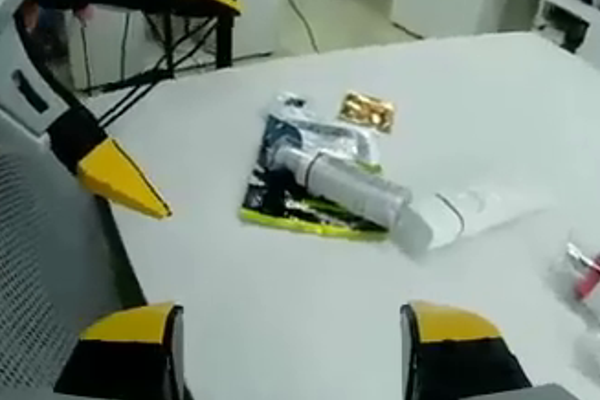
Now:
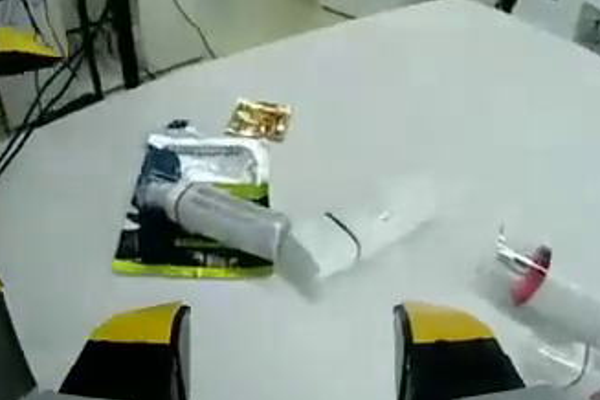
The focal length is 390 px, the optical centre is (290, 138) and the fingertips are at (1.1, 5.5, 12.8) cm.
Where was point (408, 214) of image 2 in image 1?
[500, 208]
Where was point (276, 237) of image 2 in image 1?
[395, 209]
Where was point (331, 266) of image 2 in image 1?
[440, 239]
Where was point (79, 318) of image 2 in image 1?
[203, 256]
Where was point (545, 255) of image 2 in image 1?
out of view
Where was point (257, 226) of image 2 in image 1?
[380, 197]
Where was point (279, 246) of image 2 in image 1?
[397, 217]
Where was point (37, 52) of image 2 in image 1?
[222, 1]
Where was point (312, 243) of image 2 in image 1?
[428, 217]
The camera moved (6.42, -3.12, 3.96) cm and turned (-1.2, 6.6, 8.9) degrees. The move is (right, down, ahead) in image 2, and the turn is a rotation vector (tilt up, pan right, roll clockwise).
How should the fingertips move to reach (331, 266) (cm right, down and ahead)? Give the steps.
In image 1: (440, 239)
Lens distortion: too large to triangulate
Depth by eye ≈ 24.6 cm
Right of the camera ≈ 2.7 cm
Down from the camera ≈ 8.5 cm
From the fingertips = (right, down, depth) - fingertips = (2.7, 8.5, 24.6) - (1.1, 5.5, 12.8) = (1.6, 3.0, 11.8) cm
Between the fingers? no
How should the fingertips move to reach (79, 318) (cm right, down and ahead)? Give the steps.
In image 1: (203, 256)
Lens distortion: too large to triangulate
Depth by eye ≈ 21.3 cm
Right of the camera ≈ -14.2 cm
Down from the camera ≈ 12.1 cm
From the fingertips = (right, down, depth) - fingertips = (-14.2, 12.1, 21.3) - (1.1, 5.5, 12.8) = (-15.3, 6.6, 8.5) cm
Between the fingers? no
